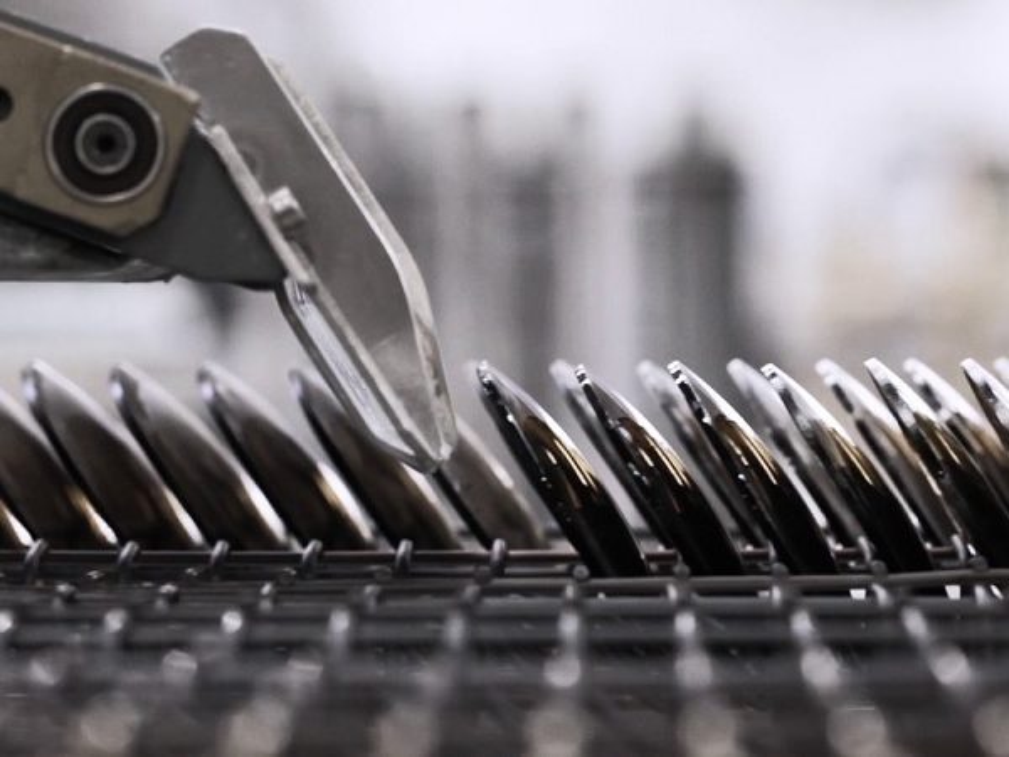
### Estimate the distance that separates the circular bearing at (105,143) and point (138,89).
approx 12 millimetres

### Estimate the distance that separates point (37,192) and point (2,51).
approx 27 millimetres

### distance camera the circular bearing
That's 481 millimetres.

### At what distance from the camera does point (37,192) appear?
Looks like 481 millimetres.

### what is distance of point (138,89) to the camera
It's roughly 479 millimetres from the lens.

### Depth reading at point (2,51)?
474 millimetres.

